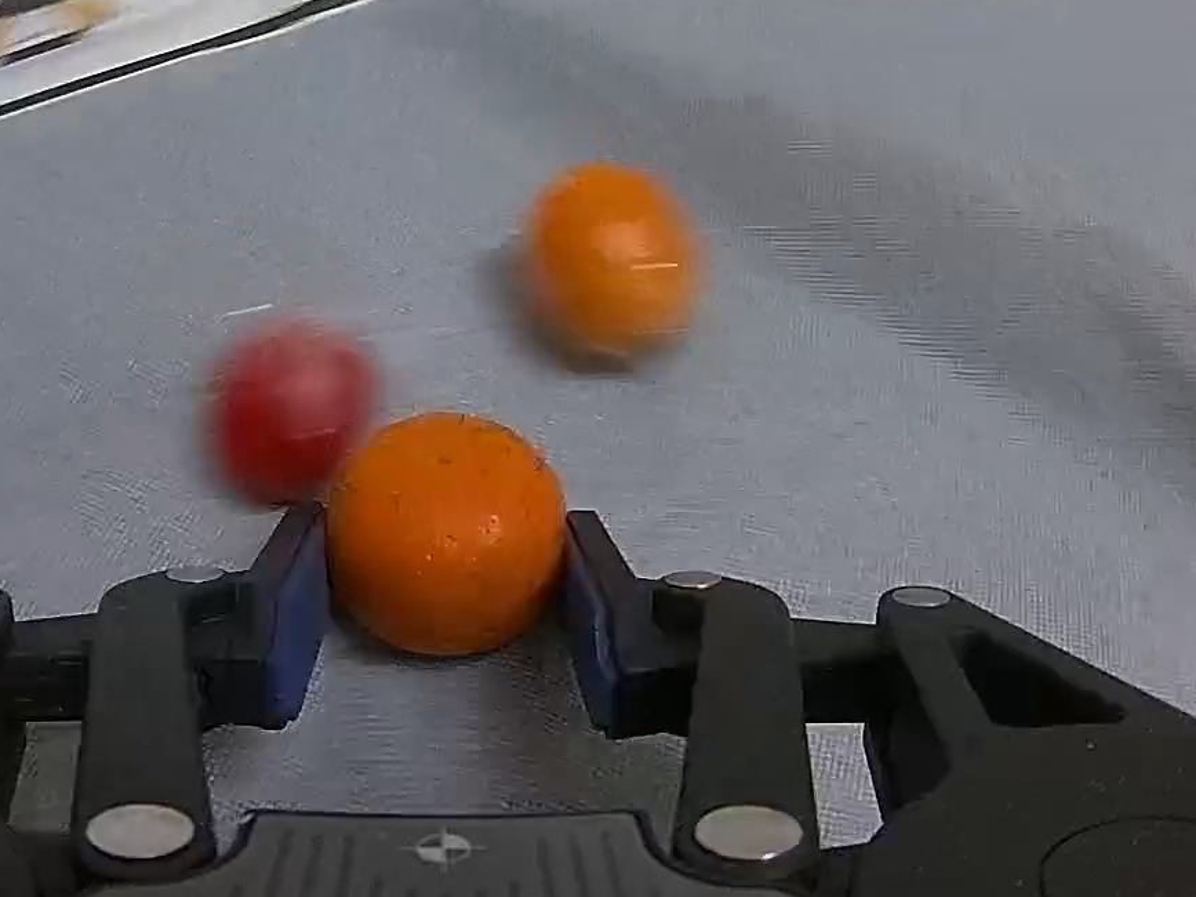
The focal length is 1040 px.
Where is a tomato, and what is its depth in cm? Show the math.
Position in the image: (291, 389)
Edge pixels: (243, 493), (325, 328)
Size in pixels = sqrt((325 - 243)**2 + (493 - 328)**2) = 184 px
Physical size ~ 3.3 cm
Depth = focal length * physical size / size in pixels = 1040 * 3.3 / 184 = 18.7 cm
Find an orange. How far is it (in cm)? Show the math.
Position in the image: (444, 514)
Edge pixels: (445, 411), (445, 654)
Size in pixels = 654 - 411 = 243 px
Physical size ~ 3.2 cm
Depth = focal length * physical size / size in pixels = 1040 * 3.2 / 243 = 13.7 cm
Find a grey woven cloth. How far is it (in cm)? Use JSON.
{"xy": [1134, 278], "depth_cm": 19.7}
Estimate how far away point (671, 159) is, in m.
0.25
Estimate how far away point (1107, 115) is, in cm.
26.6
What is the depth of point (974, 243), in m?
0.21
